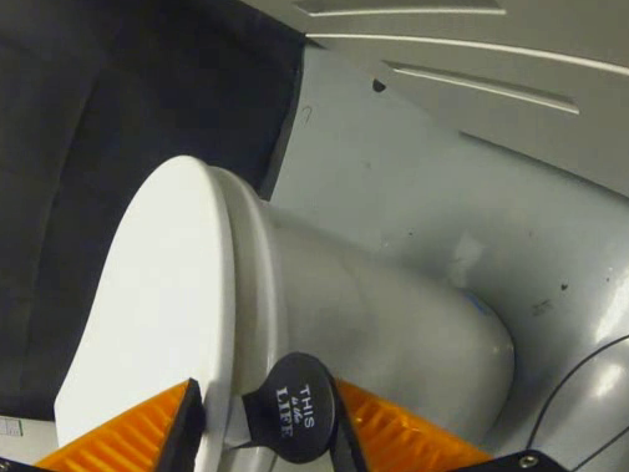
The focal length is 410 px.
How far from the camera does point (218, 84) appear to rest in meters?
0.99

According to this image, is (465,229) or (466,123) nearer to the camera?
(466,123)

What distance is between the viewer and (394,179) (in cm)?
62.7

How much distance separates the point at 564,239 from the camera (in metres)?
0.41

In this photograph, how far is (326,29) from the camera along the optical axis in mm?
329

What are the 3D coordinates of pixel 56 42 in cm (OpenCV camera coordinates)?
(-58.7, -51.1, 70.4)

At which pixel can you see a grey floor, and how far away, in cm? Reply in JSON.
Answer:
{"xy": [583, 249], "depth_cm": 39.4}

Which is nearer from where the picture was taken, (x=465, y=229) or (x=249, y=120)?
(x=465, y=229)

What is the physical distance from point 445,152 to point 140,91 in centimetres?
73.1

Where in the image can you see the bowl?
[396,335]

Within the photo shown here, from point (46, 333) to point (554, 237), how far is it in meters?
1.13

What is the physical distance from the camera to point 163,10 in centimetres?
83.2

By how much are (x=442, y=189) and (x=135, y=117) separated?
2.417 feet

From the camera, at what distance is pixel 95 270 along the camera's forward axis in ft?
3.04

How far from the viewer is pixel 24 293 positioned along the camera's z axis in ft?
2.70

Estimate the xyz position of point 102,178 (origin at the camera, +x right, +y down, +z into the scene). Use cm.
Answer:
(-50.4, -15.4, 87.4)

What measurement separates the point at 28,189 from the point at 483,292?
942 millimetres

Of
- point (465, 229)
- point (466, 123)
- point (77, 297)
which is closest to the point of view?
point (466, 123)

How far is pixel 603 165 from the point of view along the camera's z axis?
0.28 m
